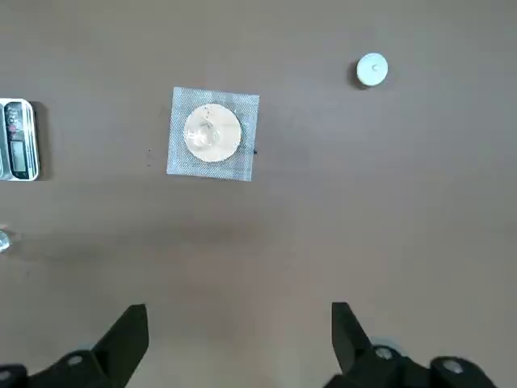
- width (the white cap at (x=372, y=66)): 4.9 centimetres
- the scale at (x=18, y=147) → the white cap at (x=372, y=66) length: 64.6 centimetres
